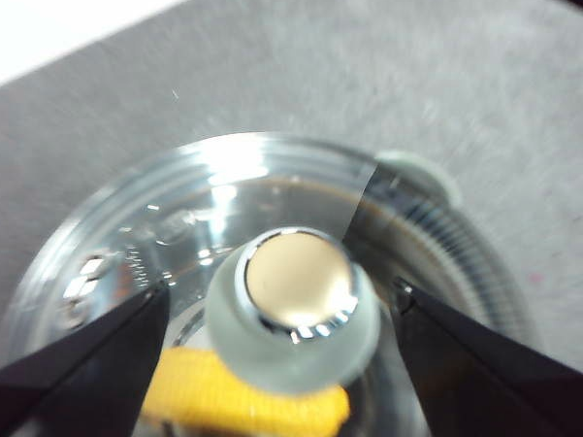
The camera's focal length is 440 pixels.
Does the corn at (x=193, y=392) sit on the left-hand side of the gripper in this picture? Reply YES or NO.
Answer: YES.
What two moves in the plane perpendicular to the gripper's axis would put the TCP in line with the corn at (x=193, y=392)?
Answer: Left: 47 millimetres, down: 108 millimetres.
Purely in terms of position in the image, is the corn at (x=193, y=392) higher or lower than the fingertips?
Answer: Lower.
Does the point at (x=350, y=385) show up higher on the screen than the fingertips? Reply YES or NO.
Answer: NO.
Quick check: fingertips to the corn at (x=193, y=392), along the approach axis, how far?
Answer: Approx. 74 millimetres.
